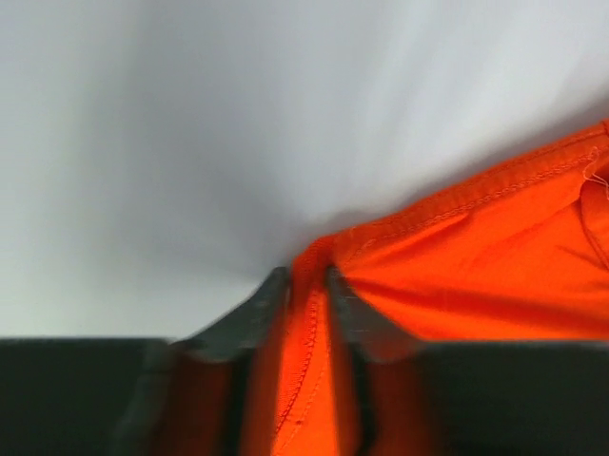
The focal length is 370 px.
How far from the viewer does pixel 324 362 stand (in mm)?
167

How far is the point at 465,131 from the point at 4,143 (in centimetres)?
16.2

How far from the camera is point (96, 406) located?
31 mm

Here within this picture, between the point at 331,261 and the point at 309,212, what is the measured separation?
0.02 m

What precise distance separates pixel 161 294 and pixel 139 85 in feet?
0.26

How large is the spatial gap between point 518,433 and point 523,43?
0.15 meters

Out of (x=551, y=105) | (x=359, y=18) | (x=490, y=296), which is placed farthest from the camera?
(x=490, y=296)

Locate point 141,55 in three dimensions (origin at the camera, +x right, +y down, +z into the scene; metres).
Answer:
(-0.053, -0.056, 0.117)

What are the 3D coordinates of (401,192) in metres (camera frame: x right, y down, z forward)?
(0.037, -0.016, 0.149)

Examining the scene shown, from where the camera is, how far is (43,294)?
144 mm

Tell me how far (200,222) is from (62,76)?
6.4cm

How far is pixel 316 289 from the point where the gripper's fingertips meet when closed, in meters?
0.01

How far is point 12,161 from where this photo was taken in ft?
0.40

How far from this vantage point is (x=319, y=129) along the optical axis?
0.440ft

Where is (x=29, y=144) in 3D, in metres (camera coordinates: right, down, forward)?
(-0.092, -0.029, 0.122)

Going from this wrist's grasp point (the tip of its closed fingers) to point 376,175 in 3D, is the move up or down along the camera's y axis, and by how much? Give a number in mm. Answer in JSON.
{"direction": "up", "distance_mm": 39}

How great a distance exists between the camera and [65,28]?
11.1cm

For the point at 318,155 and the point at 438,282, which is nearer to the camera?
the point at 318,155

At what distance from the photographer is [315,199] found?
0.14m

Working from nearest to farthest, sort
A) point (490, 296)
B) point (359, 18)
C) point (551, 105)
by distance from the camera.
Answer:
1. point (359, 18)
2. point (551, 105)
3. point (490, 296)

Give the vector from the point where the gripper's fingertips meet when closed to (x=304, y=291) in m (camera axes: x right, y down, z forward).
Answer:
(0.000, 0.007, 0.005)

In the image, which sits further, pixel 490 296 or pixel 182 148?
pixel 490 296

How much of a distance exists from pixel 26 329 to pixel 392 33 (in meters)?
0.18

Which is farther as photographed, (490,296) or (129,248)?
(490,296)

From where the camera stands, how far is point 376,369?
0.04 meters

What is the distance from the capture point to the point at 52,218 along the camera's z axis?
0.434 feet

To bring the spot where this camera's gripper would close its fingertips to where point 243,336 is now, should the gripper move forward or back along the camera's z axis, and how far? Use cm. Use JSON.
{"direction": "back", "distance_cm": 7.0}
